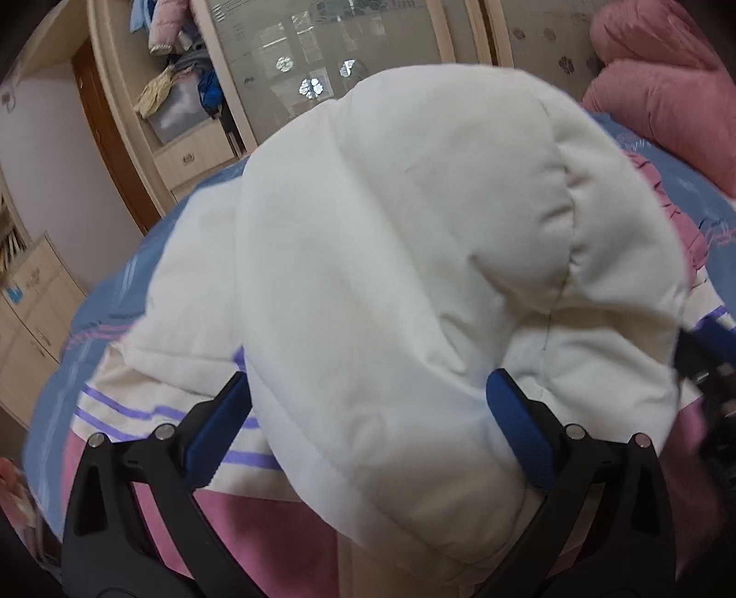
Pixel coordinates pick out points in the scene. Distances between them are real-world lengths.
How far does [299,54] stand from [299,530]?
1126mm

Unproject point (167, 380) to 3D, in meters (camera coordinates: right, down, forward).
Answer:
(-0.126, 0.056, 0.139)

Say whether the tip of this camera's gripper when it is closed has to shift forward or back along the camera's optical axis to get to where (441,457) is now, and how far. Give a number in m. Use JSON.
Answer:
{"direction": "back", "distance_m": 0.050}

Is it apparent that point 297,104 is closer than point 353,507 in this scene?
No

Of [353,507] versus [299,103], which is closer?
[353,507]

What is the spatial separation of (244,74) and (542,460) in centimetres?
118.5

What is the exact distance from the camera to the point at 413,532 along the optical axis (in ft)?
0.222

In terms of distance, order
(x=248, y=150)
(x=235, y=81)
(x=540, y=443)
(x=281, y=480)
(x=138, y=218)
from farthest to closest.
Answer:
(x=138, y=218), (x=248, y=150), (x=235, y=81), (x=281, y=480), (x=540, y=443)

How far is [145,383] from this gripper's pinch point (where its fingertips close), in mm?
154

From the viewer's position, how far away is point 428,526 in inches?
2.66

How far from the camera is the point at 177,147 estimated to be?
0.944m

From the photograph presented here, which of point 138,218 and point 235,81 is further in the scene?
point 138,218

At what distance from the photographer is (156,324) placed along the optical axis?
0.582ft

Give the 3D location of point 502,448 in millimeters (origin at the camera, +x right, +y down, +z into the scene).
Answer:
(49, 57, 83)

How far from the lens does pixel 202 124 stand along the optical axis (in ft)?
2.905

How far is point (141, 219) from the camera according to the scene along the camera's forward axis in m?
1.671

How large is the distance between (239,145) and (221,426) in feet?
3.991

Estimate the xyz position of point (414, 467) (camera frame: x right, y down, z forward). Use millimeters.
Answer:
(15, 57, 79)

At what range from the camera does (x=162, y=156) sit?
3.155 ft

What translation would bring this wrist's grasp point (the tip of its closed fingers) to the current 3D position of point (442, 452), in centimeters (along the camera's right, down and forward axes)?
(2.5, 1.9, -4.9)

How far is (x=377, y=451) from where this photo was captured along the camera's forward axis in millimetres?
82

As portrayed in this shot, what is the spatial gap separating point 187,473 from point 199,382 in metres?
0.097

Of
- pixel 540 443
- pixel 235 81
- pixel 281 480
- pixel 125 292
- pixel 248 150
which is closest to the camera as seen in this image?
pixel 540 443

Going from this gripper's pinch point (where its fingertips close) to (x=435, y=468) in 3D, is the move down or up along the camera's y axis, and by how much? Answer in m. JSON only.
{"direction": "down", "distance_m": 0.024}

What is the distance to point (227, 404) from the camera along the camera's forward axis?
84mm

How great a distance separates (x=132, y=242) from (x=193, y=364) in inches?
94.03

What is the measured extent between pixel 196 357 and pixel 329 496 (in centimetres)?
12.3
